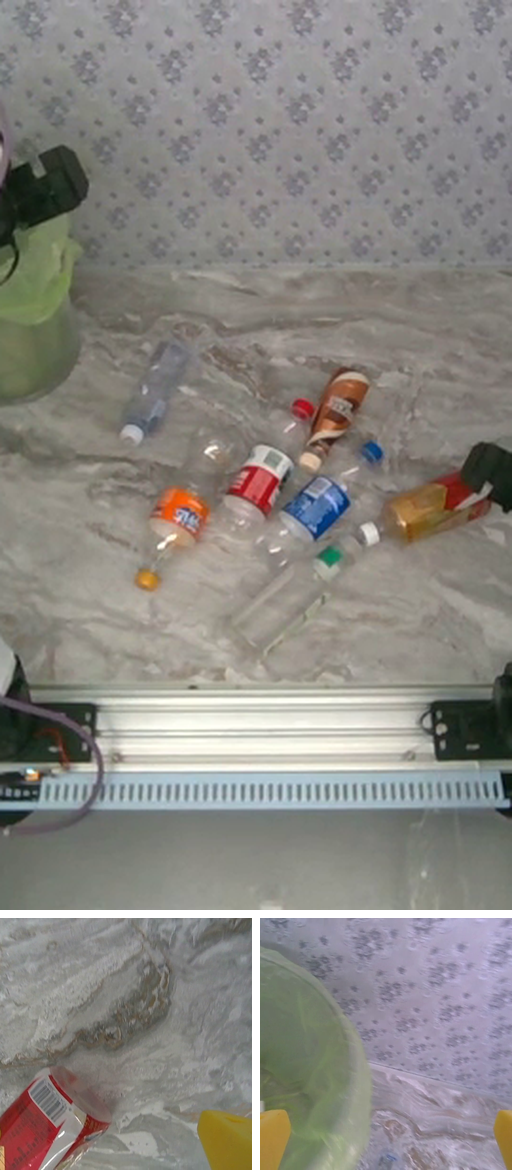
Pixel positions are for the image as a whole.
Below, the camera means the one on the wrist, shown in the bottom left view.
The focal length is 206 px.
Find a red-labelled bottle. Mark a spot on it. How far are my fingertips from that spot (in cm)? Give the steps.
Where the fingertips would meet: at (98, 1121), depth ≈ 9.3 cm
Red-labelled bottle: at (53, 1128), depth ≈ 13.0 cm
Forward = object depth - fingertip depth = 13.0 - 9.3 = 3.7 cm
Right of the fingertips ≈ -2.8 cm
Down from the fingertips ≈ 1.8 cm
Distance = √(forward² + right² + down²) = √(3.7² + (-2.8)² + 1.8²) = 5.0 cm
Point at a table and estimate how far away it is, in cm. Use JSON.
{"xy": [111, 981], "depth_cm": 21.6}
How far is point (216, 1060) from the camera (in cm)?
17.5
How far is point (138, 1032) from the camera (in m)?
0.20
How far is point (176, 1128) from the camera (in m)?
0.17
